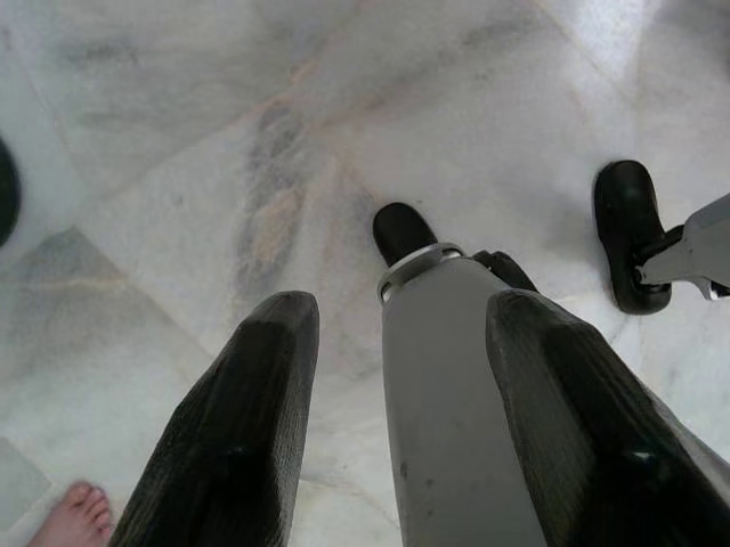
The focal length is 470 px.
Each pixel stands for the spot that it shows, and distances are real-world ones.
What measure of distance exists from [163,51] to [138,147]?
0.420 ft

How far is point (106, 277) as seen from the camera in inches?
25.56

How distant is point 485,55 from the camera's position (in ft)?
1.911

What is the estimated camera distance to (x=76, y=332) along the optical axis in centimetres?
66.5

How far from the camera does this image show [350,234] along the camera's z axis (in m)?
0.620

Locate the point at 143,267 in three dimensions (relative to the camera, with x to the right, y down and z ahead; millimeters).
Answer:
(-313, -3, 644)

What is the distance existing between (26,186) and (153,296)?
22.6 centimetres

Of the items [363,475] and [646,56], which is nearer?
[646,56]

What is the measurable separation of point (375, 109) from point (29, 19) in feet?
1.523

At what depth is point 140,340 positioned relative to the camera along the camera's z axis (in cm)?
66.1

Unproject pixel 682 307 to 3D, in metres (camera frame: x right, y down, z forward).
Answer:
(0.422, 0.051, 0.618)

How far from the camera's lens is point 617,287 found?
1.958 ft

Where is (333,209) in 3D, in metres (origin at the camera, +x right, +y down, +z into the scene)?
(-0.046, -0.081, 0.617)

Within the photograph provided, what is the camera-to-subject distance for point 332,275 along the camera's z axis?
62.9cm

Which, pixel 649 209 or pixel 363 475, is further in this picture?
pixel 363 475

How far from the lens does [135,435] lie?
68.7cm

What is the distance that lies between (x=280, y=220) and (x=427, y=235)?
197 mm

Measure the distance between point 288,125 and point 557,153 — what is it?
350mm

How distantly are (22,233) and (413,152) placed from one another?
1.815 ft

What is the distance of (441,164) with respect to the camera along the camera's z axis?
23.73 inches
